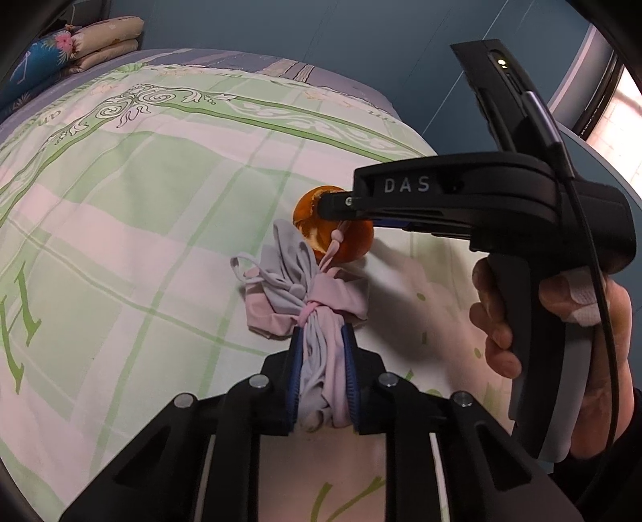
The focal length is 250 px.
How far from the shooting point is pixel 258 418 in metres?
0.065

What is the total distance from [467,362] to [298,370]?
137mm

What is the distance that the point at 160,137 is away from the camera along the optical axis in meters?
0.202

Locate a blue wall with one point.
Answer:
(322, 28)

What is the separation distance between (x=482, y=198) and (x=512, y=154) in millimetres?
19

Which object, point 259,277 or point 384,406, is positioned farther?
point 259,277

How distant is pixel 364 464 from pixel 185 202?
0.703ft

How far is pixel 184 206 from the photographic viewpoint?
0.166 m

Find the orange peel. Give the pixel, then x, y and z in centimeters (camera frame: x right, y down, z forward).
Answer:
[344, 245], at (1.5, -1.9, 16.4)

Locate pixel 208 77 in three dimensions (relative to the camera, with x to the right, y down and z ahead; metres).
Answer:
(-0.237, -0.410, 0.355)

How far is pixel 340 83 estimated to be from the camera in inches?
33.45

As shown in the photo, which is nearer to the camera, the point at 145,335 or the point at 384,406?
the point at 384,406

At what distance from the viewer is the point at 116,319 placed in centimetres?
10.3

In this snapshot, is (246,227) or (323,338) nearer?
(323,338)

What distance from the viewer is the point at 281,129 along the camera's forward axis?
28.0 cm

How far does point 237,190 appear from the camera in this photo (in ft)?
0.636

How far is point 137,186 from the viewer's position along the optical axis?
160 millimetres

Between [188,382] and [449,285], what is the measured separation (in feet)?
0.694

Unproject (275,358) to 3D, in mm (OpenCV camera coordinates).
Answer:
(-19, 35, 96)
